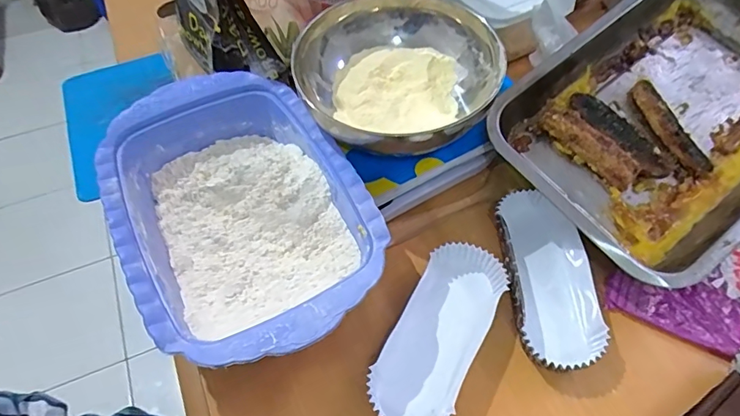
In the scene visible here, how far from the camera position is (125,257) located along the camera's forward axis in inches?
13.32

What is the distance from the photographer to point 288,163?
413 millimetres

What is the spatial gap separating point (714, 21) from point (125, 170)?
0.56m

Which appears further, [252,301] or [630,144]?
[630,144]

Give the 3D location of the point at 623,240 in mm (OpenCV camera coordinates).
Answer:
(205, 26, 387)

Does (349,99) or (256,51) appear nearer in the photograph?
(349,99)

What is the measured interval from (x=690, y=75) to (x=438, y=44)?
24.0 cm

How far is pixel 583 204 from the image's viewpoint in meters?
0.40

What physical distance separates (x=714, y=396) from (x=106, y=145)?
19.09 inches

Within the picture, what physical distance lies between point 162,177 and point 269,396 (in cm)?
22.1

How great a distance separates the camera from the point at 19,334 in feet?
4.10

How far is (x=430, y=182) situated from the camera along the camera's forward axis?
42.2 centimetres

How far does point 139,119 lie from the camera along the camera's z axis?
0.41 meters

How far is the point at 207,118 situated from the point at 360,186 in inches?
6.73

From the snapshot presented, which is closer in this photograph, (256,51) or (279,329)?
(279,329)

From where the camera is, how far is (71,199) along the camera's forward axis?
1.47m

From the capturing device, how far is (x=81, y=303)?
128.2cm

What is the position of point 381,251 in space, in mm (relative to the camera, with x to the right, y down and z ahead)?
(8, 31, 337)

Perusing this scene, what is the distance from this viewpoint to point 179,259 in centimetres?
38.6

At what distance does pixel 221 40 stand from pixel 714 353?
0.47 m

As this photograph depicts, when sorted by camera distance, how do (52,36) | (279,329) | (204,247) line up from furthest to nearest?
(52,36)
(204,247)
(279,329)

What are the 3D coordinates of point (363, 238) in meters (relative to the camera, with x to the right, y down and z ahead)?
(-0.005, 0.023, 0.354)

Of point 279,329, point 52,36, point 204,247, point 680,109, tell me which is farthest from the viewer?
point 52,36
